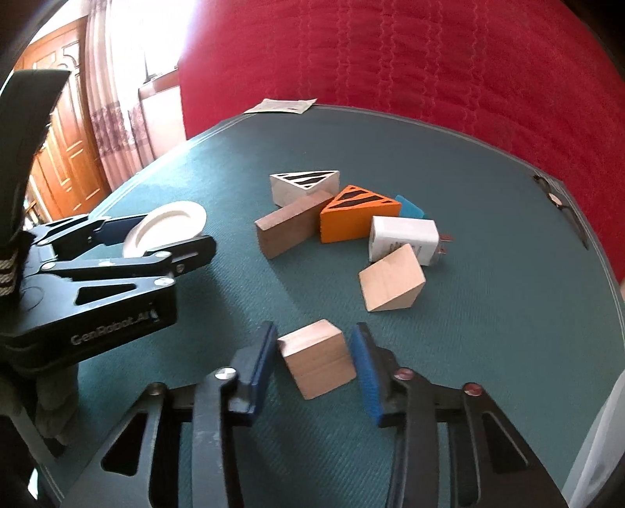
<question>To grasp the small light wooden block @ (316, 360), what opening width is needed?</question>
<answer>3.0 cm</answer>
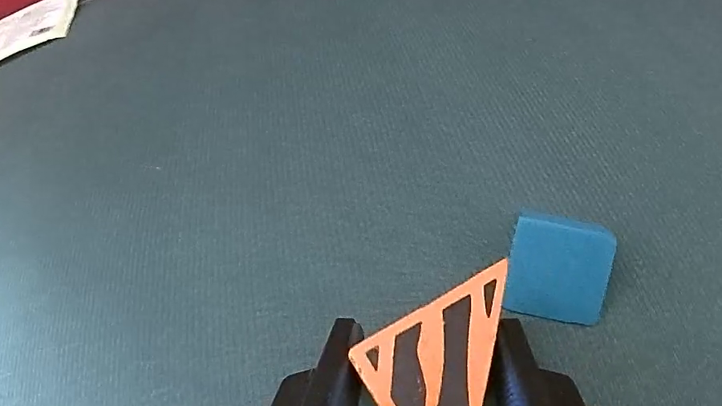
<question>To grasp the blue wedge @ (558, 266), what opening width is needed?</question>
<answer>3.0 cm</answer>
